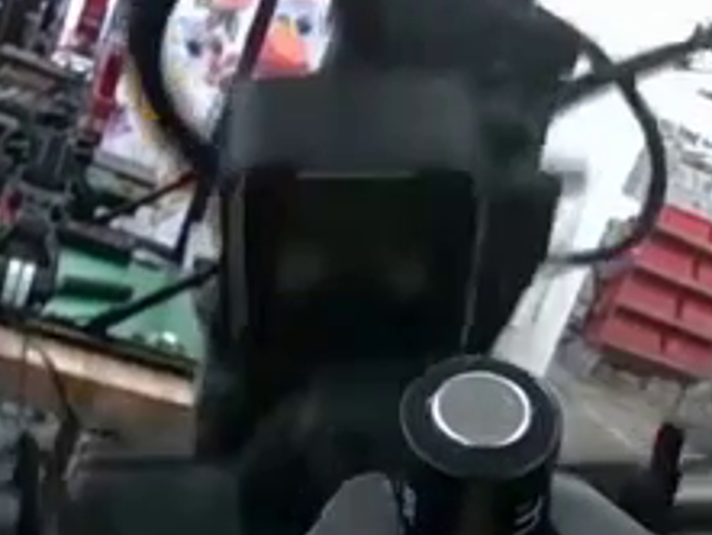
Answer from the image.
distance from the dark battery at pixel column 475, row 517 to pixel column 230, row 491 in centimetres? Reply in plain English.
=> Straight-line distance, the dark battery at pixel column 475, row 517 to pixel column 230, row 491: 8.3 centimetres.
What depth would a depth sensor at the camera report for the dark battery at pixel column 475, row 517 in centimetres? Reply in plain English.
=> The distance between the lens and the dark battery at pixel column 475, row 517 is 8.9 centimetres.
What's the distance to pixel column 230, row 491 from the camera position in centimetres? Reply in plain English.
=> From the viewpoint of this photo, pixel column 230, row 491 is 16.5 centimetres away.
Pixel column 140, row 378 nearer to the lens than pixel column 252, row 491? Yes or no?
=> no
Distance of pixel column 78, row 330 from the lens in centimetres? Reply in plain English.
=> In this image, the depth of pixel column 78, row 330 is roughly 163.0 centimetres.
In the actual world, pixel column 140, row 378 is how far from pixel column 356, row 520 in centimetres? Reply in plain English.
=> Measured point to point, pixel column 140, row 378 and pixel column 356, row 520 are 151.7 centimetres apart.
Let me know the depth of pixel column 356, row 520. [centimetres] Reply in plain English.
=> By my estimate, pixel column 356, row 520 is 9.1 centimetres from the camera.
